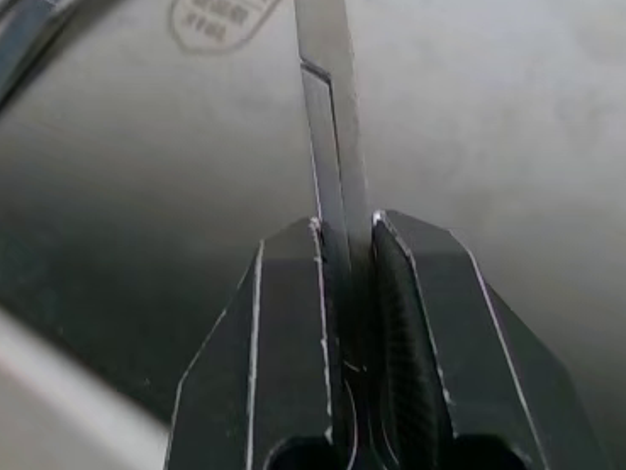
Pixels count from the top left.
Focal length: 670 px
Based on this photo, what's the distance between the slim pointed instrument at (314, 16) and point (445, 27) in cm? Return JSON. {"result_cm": 2.4}
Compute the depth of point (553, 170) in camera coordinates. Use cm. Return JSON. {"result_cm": 10.9}
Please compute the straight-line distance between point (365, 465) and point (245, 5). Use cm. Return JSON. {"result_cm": 8.5}
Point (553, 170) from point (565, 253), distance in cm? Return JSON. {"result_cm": 1.5}
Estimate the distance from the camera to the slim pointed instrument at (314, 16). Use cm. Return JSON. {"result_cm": 11.7}
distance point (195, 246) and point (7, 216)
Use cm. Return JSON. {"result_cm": 3.4}
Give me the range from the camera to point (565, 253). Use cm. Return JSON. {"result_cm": 10.3}
